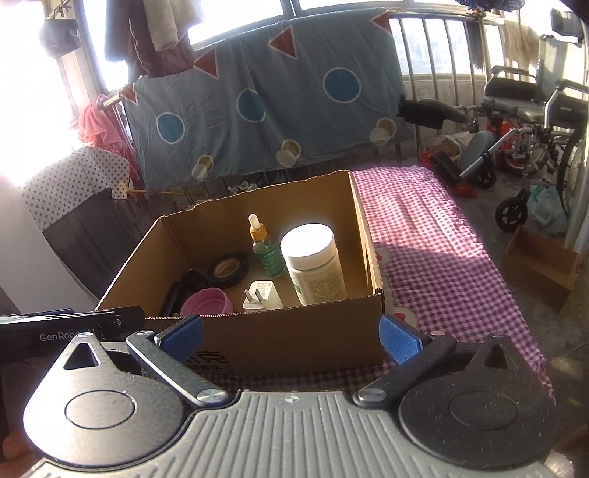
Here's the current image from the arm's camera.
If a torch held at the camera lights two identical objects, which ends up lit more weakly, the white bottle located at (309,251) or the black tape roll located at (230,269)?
the black tape roll
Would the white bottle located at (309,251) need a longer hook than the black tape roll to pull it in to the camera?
no
